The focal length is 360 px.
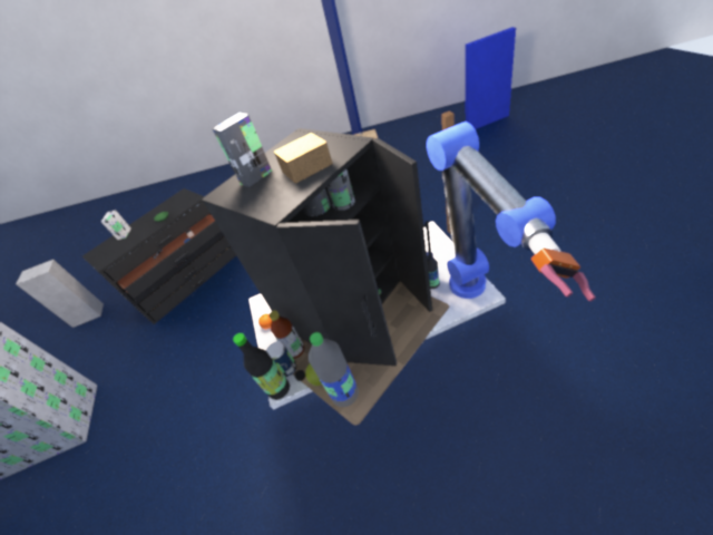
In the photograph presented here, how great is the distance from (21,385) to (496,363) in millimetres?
2476

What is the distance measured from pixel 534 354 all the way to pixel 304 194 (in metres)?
1.62

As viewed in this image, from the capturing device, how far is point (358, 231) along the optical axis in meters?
0.76

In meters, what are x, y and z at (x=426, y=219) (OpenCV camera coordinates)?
(0.551, -0.384, 2.863)

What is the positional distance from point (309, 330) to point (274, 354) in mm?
132

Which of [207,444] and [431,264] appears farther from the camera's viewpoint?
[207,444]

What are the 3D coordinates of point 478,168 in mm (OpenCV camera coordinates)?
(319, -257, 944)

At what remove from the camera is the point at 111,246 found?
2.46 meters

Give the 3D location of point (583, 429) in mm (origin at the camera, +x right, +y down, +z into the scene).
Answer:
(1016, 726, 1620)

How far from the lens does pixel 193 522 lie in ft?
5.58

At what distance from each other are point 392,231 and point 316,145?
1.358ft

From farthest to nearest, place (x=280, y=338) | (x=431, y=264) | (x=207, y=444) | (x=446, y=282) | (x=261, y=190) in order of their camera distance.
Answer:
1. (x=207, y=444)
2. (x=446, y=282)
3. (x=431, y=264)
4. (x=280, y=338)
5. (x=261, y=190)

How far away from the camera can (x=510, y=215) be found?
907mm

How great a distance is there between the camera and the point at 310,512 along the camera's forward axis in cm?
162.5

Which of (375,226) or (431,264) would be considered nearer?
(375,226)

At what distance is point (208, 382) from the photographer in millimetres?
2226

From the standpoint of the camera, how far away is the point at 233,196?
3.052ft

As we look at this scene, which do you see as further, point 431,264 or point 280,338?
point 431,264

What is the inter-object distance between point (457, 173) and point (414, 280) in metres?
0.39

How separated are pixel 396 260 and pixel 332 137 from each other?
0.49m

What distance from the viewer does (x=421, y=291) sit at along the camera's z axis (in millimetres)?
1229

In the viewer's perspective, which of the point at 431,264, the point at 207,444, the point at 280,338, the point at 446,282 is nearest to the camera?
the point at 280,338

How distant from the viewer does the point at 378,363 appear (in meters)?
1.16
